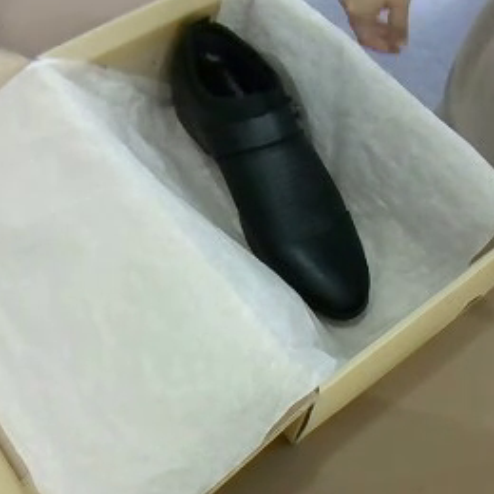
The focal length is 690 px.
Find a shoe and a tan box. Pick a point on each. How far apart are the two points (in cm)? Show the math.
Shoe: pixel (236, 111), depth ≈ 49.6 cm
Tan box: pixel (135, 42), depth ≈ 52.8 cm
Difference in the image plane ≈ 11.2 cm
Depth difference = 52.8 − 49.6 = 3.2 cm
Total distance = √(difference in the image plane² + depth difference²) = √(11.2² + 3.2²) = 11.6 cm
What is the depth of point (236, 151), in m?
0.51
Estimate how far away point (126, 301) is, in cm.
43.3
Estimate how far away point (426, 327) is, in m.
0.46
